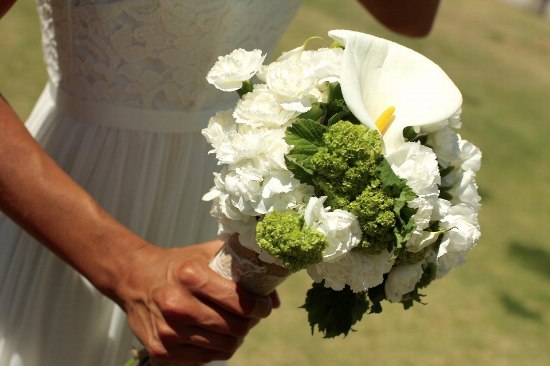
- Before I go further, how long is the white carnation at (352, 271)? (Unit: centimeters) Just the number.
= 6.3
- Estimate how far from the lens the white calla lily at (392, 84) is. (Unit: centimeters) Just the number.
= 61.3
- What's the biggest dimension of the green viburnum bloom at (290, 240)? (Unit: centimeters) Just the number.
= 5.1
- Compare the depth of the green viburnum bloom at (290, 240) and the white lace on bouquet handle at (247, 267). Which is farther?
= white lace on bouquet handle
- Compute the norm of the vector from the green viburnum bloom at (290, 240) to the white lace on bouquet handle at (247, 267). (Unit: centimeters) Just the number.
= 11.7
